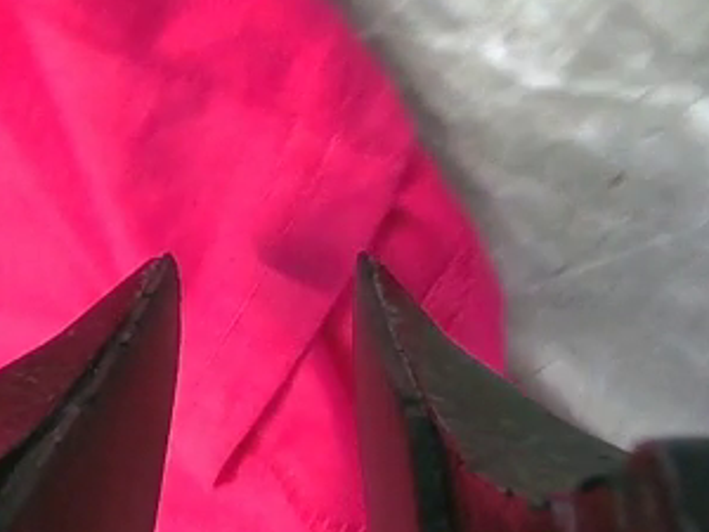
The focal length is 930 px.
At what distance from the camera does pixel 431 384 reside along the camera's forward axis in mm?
95

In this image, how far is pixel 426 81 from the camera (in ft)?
0.531

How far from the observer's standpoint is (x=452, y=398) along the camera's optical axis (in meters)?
0.091

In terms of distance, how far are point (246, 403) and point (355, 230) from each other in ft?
0.149

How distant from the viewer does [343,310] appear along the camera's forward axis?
18.3 centimetres

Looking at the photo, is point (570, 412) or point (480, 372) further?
point (570, 412)

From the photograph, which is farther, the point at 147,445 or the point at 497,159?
the point at 497,159

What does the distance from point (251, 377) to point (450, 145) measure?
0.204 ft

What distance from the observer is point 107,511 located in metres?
0.101

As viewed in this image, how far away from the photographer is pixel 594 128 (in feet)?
0.513

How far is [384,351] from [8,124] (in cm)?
11.2

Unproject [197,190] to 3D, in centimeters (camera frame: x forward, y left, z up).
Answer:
(17.7, 3.0, 1.5)

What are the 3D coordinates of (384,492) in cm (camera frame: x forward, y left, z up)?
(10.9, -0.3, -2.5)

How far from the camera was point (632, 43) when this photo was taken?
0.484 feet

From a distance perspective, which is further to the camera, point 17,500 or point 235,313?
point 235,313

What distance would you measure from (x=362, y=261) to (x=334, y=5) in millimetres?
46

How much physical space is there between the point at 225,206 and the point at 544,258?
0.060 meters

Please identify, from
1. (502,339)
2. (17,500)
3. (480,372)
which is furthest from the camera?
(502,339)

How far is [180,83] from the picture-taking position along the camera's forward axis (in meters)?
0.168

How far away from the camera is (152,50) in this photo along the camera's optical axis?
6.51 inches

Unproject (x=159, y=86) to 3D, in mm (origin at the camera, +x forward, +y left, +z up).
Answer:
(168, 36, 33)

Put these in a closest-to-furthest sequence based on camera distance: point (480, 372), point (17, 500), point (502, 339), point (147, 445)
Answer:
point (17, 500) < point (480, 372) < point (147, 445) < point (502, 339)

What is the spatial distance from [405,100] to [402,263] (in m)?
0.031
